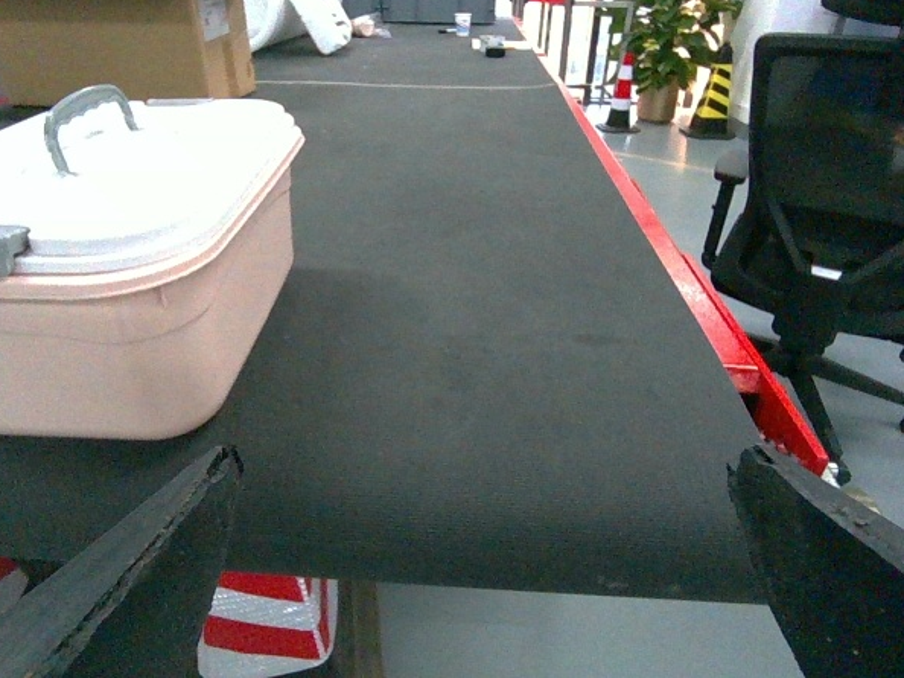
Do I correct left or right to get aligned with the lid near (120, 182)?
left
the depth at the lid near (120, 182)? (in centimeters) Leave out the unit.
39.4
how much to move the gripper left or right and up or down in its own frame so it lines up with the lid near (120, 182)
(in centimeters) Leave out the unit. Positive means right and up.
-20.9, -4.7
